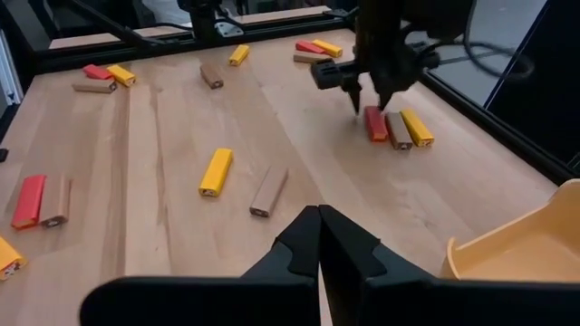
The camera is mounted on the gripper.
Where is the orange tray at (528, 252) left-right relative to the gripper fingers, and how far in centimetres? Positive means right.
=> 24.1
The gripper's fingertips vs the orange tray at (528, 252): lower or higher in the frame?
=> higher
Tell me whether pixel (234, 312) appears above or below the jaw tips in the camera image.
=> below
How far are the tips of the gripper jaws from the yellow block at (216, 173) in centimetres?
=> 29.1
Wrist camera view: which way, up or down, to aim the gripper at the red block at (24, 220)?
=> down
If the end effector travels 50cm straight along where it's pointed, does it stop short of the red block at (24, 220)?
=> no
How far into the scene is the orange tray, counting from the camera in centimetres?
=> 30.7
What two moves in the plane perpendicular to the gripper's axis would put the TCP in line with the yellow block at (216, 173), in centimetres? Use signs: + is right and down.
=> (-10.9, 8.8)
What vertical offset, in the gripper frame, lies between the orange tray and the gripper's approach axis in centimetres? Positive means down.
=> 13.9
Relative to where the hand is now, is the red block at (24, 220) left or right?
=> left
